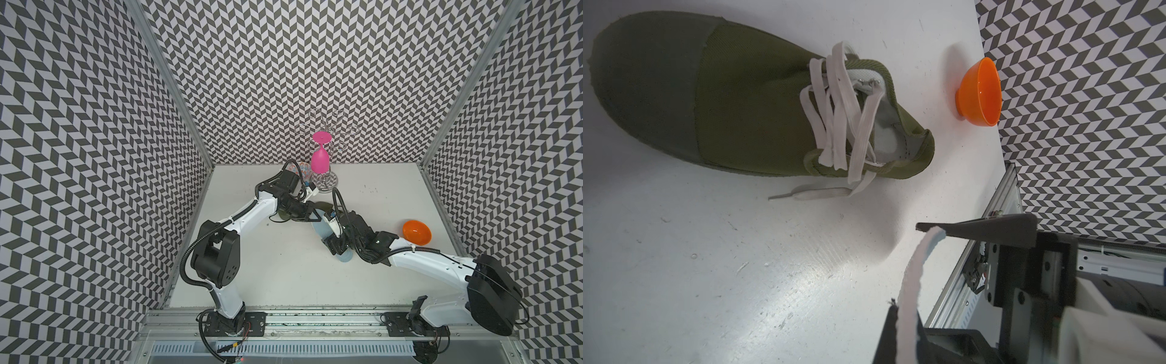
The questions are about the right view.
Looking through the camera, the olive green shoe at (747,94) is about 15 cm away.
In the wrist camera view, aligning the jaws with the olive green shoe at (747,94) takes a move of 10 cm left and 8 cm up.
